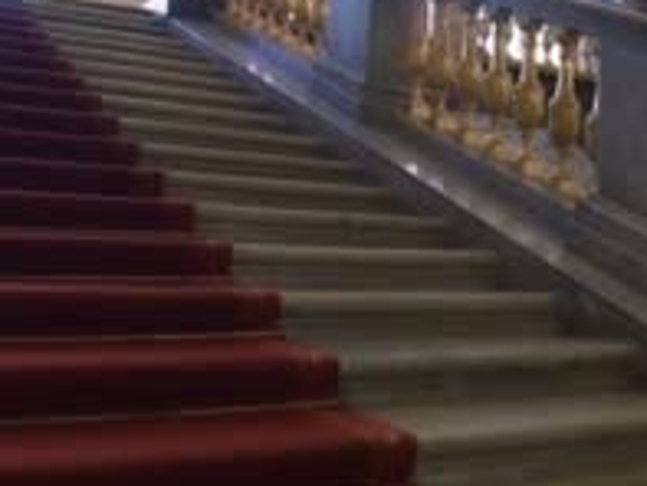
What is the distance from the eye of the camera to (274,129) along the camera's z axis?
15.6 ft

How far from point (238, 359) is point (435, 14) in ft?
7.90

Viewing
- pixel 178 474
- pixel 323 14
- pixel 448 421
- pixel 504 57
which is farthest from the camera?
pixel 323 14

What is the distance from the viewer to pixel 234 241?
340cm

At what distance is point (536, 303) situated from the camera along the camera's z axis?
309cm

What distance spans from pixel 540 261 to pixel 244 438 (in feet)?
4.79

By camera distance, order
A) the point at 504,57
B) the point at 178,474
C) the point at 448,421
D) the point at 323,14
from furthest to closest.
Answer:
the point at 323,14 → the point at 504,57 → the point at 448,421 → the point at 178,474

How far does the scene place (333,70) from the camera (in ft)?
15.6

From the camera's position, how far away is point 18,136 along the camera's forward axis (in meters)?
3.85

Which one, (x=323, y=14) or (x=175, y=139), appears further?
(x=323, y=14)

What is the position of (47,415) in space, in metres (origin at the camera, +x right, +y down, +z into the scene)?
(-0.54, 0.34, 2.13)

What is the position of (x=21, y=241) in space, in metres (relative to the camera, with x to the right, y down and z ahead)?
(-0.79, 0.00, 2.89)

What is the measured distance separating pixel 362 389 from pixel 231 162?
1839 millimetres

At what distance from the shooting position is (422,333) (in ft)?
9.62

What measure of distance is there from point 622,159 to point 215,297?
1279 mm

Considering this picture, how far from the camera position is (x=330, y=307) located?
9.48ft

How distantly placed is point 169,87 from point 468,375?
2980mm

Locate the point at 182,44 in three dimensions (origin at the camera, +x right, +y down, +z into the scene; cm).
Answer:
(-80, -115, 626)

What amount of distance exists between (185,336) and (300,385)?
393mm

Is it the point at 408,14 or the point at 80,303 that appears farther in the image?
the point at 408,14

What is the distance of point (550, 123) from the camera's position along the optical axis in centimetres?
364

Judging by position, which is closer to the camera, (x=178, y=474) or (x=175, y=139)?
(x=178, y=474)

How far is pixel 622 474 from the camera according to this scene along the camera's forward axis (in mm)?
2315
